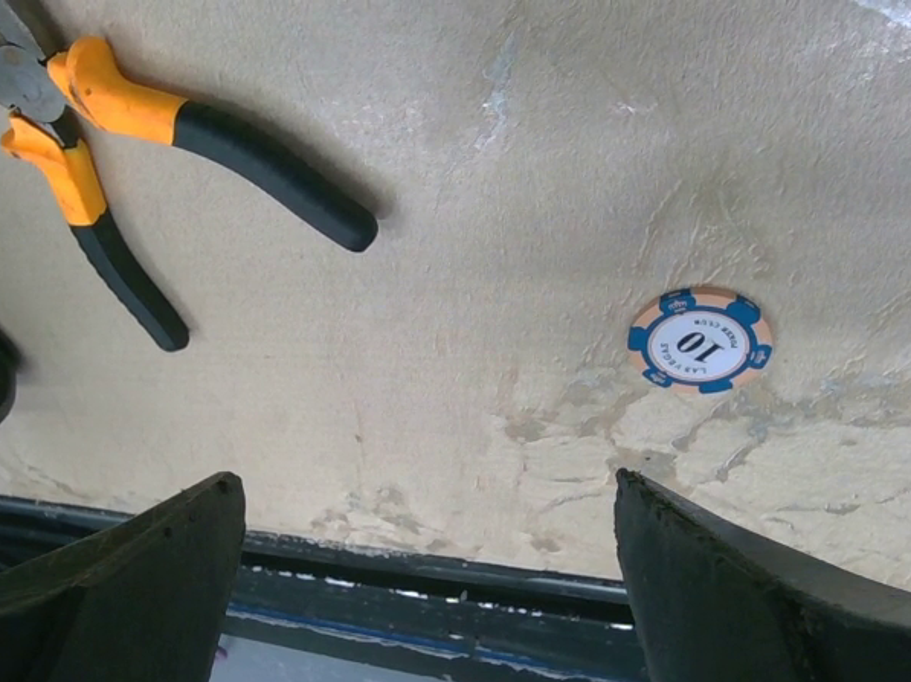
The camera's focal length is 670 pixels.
**Compared to 9 centimetres, is the chip wider? True or false?**
False.

**What depth does the camera see the chip at, in cm?**
19.1

**Can you estimate how far the chip near (699, 334) is from the pliers near (48, 80), in cm?**
19.4

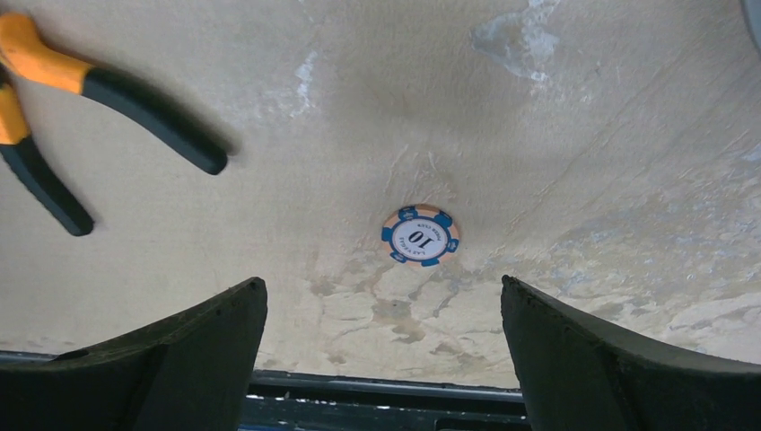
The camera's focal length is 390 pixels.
**What depth does the camera see the pliers near (48, 67) at, in cm?**
14.7

**Can you estimate how far the chip near (421, 235) is from the pliers near (48, 67), in cm?**
16.9

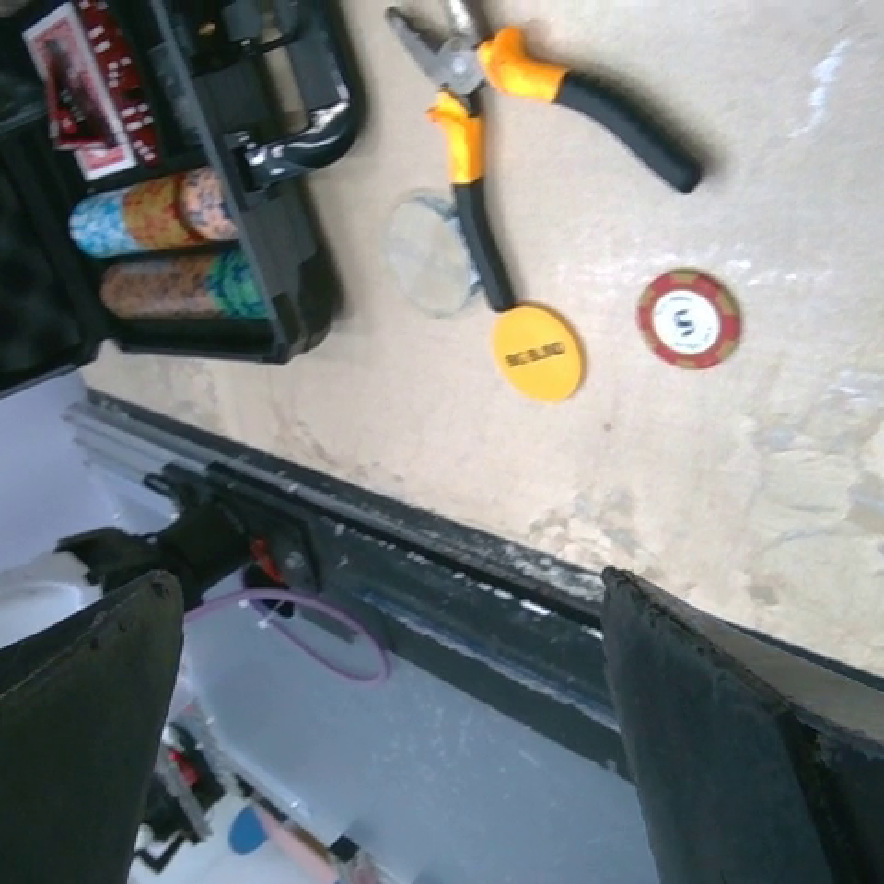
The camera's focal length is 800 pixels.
**What depth does the camera see the pliers at, in cm?**
30.1

**Can you estimate how far the yellow disc near (536, 350) is from the pliers near (466, 59), in cm?**
12.5

